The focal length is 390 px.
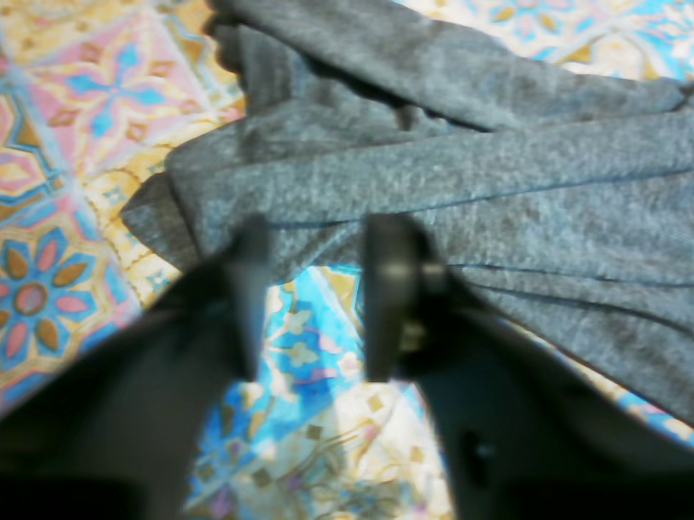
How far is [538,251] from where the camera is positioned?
219 millimetres

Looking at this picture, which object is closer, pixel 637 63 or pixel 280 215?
pixel 280 215

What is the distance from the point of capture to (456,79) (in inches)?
8.96

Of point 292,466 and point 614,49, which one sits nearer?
point 292,466

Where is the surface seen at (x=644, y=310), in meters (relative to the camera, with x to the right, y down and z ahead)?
(0.158, 0.027, 0.214)

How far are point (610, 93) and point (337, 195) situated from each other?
178 millimetres

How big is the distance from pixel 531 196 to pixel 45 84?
29.3cm

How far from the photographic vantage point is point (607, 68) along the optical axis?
0.862ft

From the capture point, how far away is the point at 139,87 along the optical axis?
0.232 metres

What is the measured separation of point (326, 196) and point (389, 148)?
1.71 inches

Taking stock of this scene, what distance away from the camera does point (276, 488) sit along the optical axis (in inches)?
7.37

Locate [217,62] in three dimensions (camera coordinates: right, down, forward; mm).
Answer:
(-80, -123, 241)

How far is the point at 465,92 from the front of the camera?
0.228 meters

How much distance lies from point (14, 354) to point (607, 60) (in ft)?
1.284

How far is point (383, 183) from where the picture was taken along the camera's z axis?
20.9 cm

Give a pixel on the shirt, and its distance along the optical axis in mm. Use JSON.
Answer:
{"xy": [510, 195], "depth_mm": 221}

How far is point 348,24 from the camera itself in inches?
9.18
